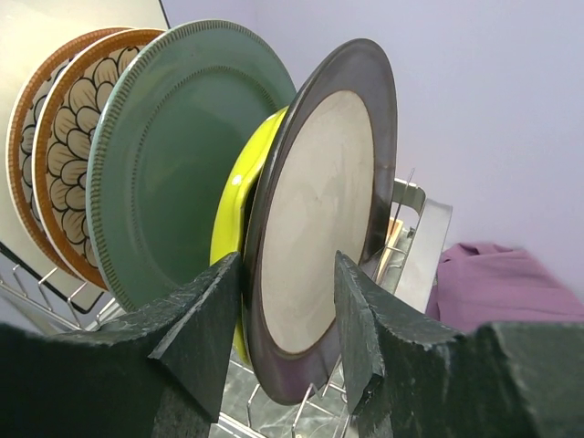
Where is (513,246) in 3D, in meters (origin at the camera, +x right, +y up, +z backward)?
(0.401, -0.055, -0.666)

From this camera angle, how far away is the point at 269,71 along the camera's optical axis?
10.83 inches

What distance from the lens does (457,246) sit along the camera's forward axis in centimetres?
71.7

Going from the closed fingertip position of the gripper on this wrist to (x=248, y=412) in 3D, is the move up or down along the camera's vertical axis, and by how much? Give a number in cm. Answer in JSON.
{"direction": "down", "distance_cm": 27.0}

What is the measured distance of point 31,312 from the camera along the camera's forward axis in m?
0.275

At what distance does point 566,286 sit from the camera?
63.4 cm

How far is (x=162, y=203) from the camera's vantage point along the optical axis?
0.216 m

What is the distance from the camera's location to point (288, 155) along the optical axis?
0.561 feet

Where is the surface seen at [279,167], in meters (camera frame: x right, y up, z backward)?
(-0.008, 0.021, -0.152)

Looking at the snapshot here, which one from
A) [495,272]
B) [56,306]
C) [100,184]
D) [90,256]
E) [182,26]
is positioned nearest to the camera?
[100,184]

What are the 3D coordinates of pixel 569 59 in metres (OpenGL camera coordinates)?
(0.345, 0.201, -0.452)

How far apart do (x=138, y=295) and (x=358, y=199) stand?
0.162 m

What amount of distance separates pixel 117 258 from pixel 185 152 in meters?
0.079

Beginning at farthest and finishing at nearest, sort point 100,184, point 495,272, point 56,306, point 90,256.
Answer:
1. point 495,272
2. point 56,306
3. point 90,256
4. point 100,184

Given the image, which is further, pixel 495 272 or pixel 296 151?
pixel 495 272

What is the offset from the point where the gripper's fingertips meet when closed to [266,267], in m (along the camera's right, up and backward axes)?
(-0.010, -0.006, -0.027)

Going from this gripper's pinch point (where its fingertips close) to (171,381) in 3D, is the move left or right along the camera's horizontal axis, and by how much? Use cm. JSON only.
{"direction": "left", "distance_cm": 2.0}

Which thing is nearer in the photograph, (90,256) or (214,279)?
(214,279)

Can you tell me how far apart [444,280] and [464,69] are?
0.354 meters

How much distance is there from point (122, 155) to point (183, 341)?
13.5 cm

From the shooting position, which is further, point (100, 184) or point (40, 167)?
point (40, 167)

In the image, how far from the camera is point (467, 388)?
0.037 meters

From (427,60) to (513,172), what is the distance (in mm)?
229

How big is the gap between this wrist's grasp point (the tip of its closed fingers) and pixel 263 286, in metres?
0.031

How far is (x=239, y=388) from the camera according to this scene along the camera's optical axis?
57.0cm

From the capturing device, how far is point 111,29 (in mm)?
244

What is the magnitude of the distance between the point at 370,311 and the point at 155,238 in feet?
0.538
